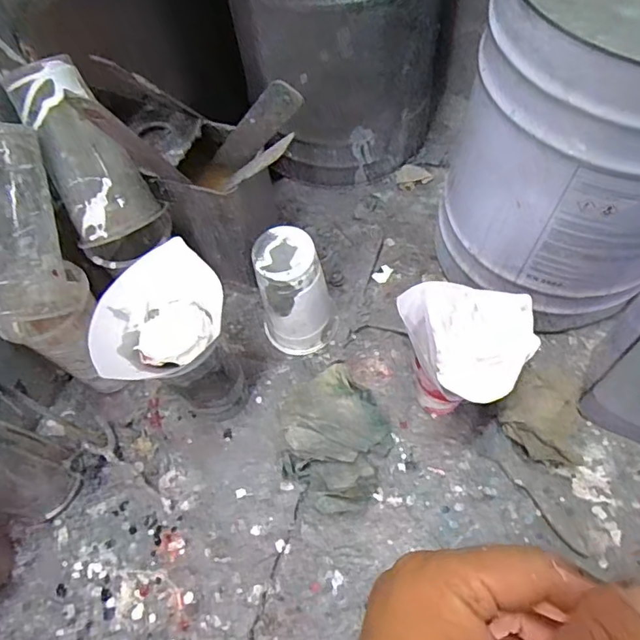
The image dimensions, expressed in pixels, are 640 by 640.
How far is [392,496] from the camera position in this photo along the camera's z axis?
0.545 m

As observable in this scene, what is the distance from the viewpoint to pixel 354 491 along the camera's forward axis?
0.527 m

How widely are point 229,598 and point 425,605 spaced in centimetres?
38.8

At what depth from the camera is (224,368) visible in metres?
0.521

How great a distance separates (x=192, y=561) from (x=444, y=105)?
2.330ft

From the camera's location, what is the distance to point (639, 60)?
34.2 cm

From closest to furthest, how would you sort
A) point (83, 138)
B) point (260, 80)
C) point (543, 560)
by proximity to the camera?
point (543, 560), point (83, 138), point (260, 80)

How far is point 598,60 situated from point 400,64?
0.299 metres

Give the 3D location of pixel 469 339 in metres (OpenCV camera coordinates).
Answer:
(0.149, 0.019, 0.519)

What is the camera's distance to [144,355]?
18.19 inches

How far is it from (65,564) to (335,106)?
585 millimetres

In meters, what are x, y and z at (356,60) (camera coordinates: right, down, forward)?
(0.041, -0.290, 0.583)

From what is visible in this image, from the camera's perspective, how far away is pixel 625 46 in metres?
0.353

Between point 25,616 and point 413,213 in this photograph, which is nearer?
point 25,616

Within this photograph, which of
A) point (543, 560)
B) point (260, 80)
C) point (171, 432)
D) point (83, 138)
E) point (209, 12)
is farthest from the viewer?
point (209, 12)

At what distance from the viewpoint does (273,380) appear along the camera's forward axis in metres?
0.609

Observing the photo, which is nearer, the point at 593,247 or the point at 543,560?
the point at 543,560

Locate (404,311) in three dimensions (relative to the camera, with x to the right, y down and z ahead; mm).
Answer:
(79, -8, 487)

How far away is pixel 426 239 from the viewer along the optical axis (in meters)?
0.692

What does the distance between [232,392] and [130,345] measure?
12.7 centimetres

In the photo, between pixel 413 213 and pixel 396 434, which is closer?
pixel 396 434

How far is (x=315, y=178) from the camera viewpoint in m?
0.754

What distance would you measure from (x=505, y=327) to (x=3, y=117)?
50.7 cm
